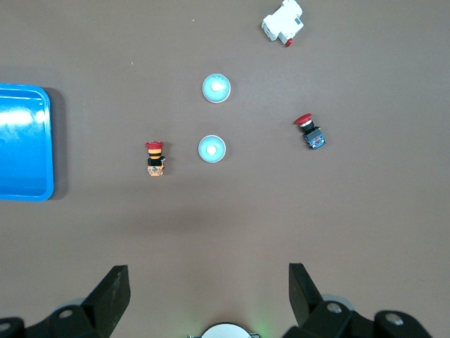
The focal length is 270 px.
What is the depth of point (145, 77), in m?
0.621
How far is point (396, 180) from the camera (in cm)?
65.5
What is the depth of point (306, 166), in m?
0.651
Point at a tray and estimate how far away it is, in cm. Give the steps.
Position in the image: (25, 126)
Edge pixels: (26, 85), (26, 200)
Size in pixels = 200 - 85 = 115 px
Actual size ~ 26.0 cm
Depth = focal length * actual size / size in pixels = 270 * 26.0 / 115 = 61.0 cm
